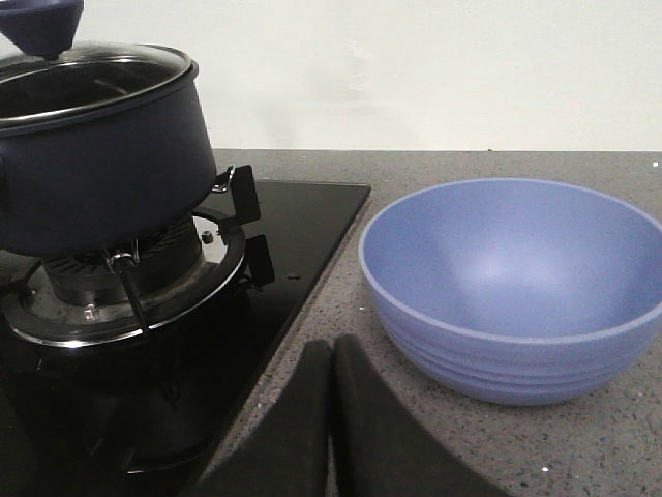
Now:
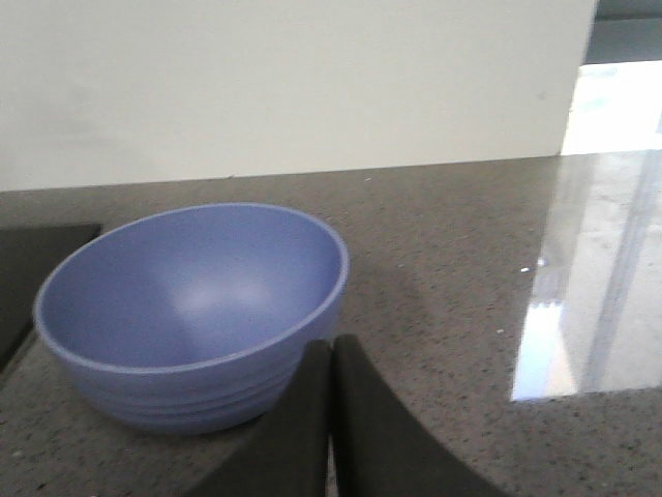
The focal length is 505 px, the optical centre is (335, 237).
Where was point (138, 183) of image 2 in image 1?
[398, 151]
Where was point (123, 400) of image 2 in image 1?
[448, 355]
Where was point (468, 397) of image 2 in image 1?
out of view
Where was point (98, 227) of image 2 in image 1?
[369, 188]
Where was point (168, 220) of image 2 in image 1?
[461, 189]
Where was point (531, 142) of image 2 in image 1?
out of view
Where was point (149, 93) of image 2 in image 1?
[422, 63]
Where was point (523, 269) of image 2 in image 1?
out of view
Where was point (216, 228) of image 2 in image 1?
[507, 202]
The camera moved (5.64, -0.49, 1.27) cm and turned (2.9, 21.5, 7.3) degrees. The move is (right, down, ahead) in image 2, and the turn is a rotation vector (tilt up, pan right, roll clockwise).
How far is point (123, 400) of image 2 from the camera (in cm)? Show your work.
Match in image 1: (448, 355)
Lens distortion: small
Without the rotation = (448, 355) rotated by (-2.9, -21.5, -7.3) degrees = (272, 377)
Disparity in x = 272 - 123 = 149 px
Pixels from centre = 272 - 335 = -63 px
Depth = (focal length * move right - pixels from centre * move ahead) / disparity = (505 * 5.64 - (-63) * 1.27) / 149 = (2848.2 - (-80.01)) / 149 = 2928.21 / 149 = 19.7 cm
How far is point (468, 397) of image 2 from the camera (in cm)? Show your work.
Match in image 1: out of view, so can't triangulate
Depth by eye ≈ 27.1 cm
